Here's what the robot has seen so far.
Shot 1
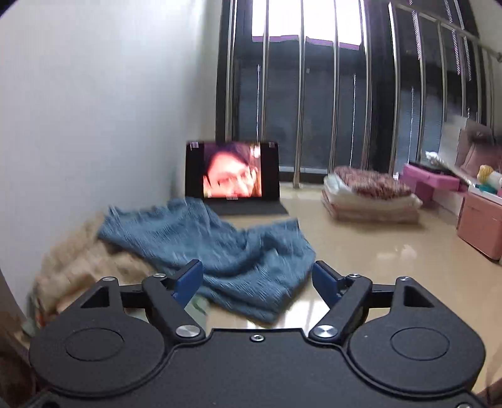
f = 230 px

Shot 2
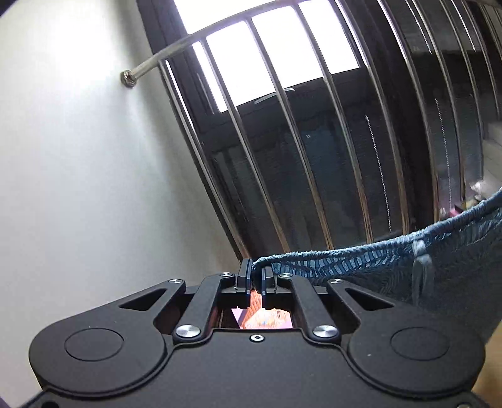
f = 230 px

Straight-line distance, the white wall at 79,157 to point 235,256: 63.1 cm.
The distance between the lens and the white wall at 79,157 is 35.8 cm.
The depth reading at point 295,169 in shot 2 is 65.9 cm.
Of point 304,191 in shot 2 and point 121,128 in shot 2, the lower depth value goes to point 121,128 in shot 2.
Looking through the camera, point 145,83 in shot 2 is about 61.6 cm away.
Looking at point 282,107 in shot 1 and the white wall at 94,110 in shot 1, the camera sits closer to the white wall at 94,110 in shot 1.
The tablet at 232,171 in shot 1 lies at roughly 69.5 cm from the camera.
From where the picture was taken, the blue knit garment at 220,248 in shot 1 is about 40.5 cm away.
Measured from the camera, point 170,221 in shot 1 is 46.6 cm away.
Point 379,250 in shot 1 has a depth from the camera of 43.6 cm.
